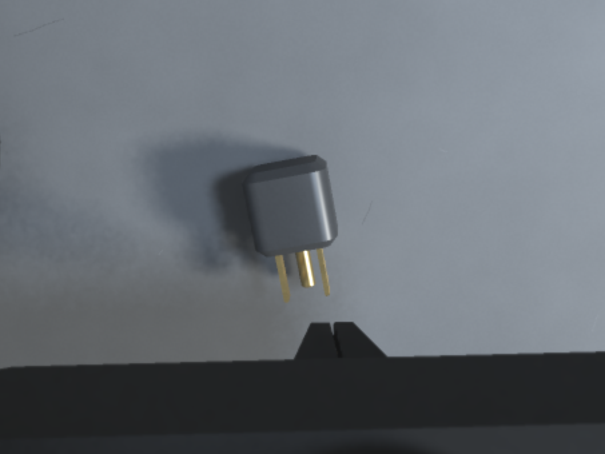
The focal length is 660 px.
Question: The point at <82, 283> to the plug located at <291, 214>, how far?
Answer: Around 8.4 cm.

Question: How far apart, point to point, are the point at <119, 194> and the point at <118, 345>?
Answer: 5.4 cm

Question: From this vantage point, how far off is the plug located at <291, 214>?
Answer: About 19.0 cm.

Question: Say how far the point at <119, 75> is from the point at <75, 327>.
Answer: It's about 8.9 cm.

Question: How far are the point at <580, 79> and the point at <408, 124> from each other?
Answer: 5.3 cm or so.

Question: Please tell me the depth of the point at <580, 79> as seen from the camera.
Answer: Looks like 20.4 cm.

Question: Could you estimate how far the point at <118, 345> is from the camera?
Answer: I'd say 23.0 cm.

